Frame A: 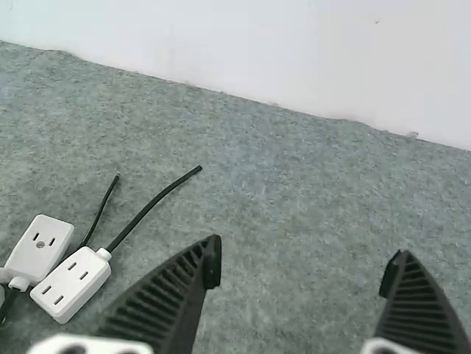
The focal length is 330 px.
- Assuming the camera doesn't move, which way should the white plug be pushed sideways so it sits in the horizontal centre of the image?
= right
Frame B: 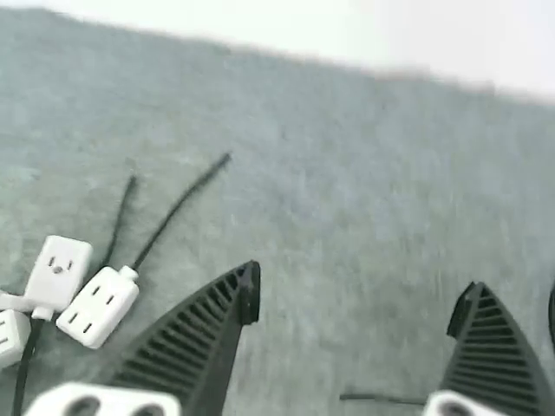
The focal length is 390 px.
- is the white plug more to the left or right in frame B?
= left
